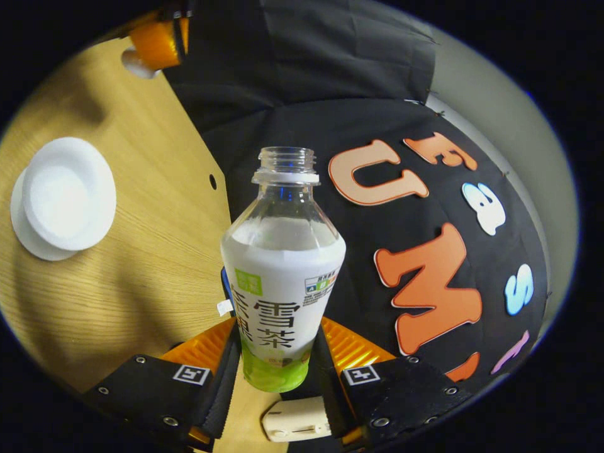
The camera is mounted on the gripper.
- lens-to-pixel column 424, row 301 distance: 16.3 inches
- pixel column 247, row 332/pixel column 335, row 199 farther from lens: Pixel column 335, row 199
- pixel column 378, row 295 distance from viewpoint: 17.8 inches
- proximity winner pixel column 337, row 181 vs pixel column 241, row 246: Pixel column 241, row 246
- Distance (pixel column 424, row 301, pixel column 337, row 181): 18.8 inches
